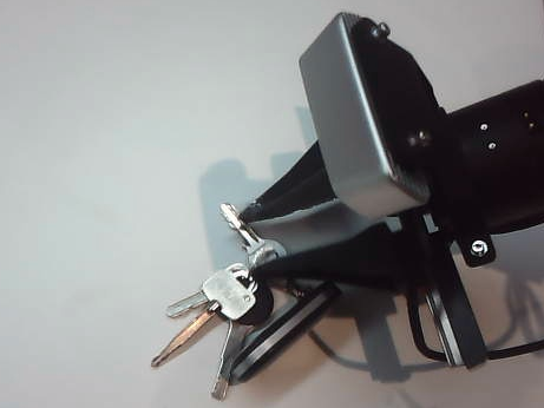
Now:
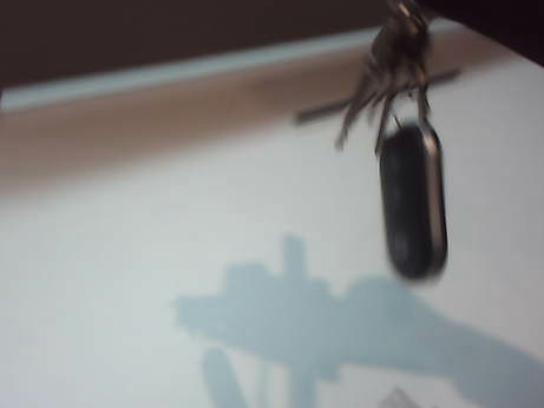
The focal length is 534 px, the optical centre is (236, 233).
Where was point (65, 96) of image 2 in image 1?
out of view
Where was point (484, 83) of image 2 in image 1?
out of view
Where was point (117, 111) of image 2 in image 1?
out of view
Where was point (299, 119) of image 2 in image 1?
out of view
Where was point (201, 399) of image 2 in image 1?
[255, 156]
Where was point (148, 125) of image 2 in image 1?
out of view
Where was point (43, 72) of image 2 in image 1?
out of view
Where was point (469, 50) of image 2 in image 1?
out of view
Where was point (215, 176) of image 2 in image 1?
out of view
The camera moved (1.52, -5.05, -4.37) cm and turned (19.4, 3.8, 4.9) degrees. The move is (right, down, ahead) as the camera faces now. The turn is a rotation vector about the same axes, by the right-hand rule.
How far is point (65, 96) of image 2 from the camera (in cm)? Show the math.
Match in image 1: out of view, so can't triangulate
Depth ≈ 59.7 cm
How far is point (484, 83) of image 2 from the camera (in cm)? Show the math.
Match in image 1: out of view, so can't triangulate
Depth ≈ 86.7 cm
